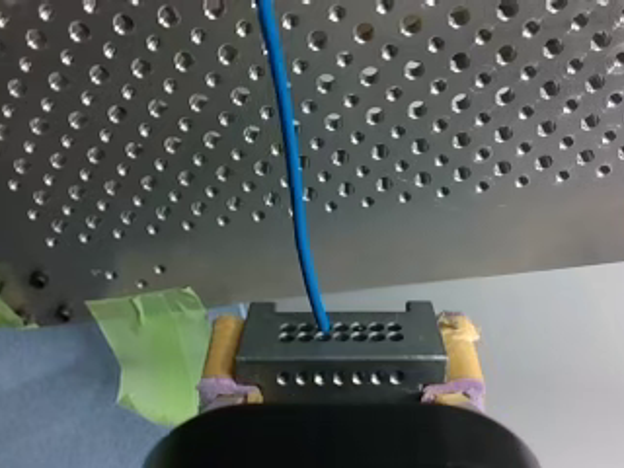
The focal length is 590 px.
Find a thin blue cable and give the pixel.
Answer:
(297, 195)

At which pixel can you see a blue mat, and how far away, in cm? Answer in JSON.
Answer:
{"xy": [20, 410], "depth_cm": 45.7}

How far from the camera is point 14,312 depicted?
0.37m

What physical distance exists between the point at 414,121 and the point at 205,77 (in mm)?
99

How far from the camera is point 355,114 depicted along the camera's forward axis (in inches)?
10.96

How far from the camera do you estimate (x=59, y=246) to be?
339mm

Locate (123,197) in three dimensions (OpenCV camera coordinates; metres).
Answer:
(-0.099, -0.019, 0.315)

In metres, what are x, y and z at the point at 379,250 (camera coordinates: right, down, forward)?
(0.038, 0.009, 0.334)

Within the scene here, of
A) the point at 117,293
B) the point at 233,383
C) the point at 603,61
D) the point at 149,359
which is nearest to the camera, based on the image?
the point at 233,383

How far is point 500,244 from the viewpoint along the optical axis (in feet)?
1.07

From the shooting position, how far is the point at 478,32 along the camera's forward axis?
251 mm

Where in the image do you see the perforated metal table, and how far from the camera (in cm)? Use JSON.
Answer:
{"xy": [552, 147], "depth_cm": 28.5}

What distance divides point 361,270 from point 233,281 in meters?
0.08

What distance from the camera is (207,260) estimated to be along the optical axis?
344 millimetres

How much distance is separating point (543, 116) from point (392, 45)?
80 millimetres

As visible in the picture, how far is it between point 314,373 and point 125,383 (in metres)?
0.32

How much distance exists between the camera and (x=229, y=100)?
277mm

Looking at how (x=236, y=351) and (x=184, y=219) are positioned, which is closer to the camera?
(x=236, y=351)

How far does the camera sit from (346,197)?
0.31 metres

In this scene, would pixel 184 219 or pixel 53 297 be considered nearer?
pixel 184 219
